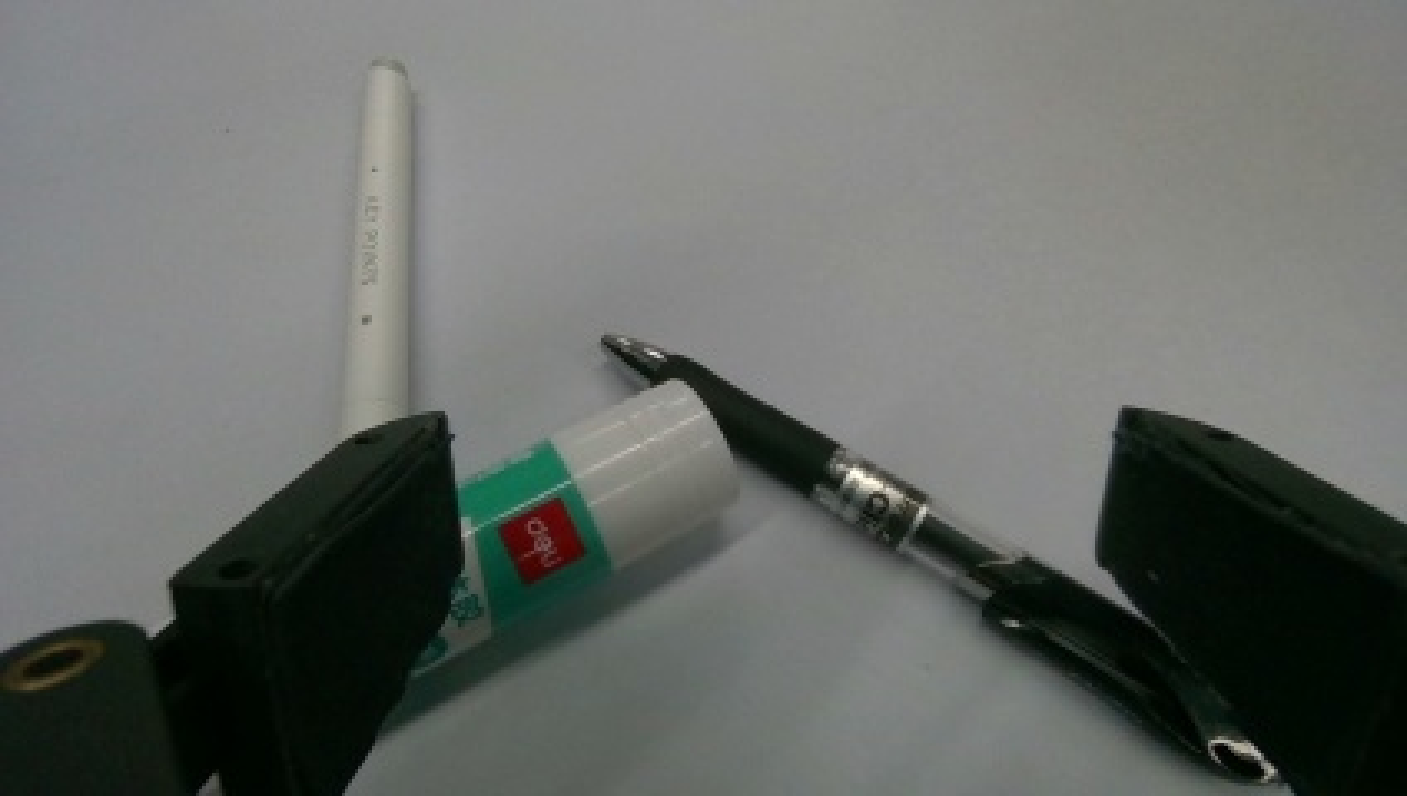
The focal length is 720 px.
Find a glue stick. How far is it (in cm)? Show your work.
Location: (582, 512)
Opposite edges: (518, 457), (586, 586)
Apparent size = sqrt((586 - 518)^2 + (586 - 457)^2) = 146 px
Actual size: about 2.3 cm
Depth = focal length * actual size / apparent size = 720 * 2.3 / 146 = 11.3 cm
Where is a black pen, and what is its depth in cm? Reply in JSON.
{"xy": [864, 499], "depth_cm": 13.3}
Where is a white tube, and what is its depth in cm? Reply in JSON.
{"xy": [379, 250], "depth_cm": 16.0}
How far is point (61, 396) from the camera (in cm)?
15.0
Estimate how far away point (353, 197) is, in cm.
18.7
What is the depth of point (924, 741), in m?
0.118
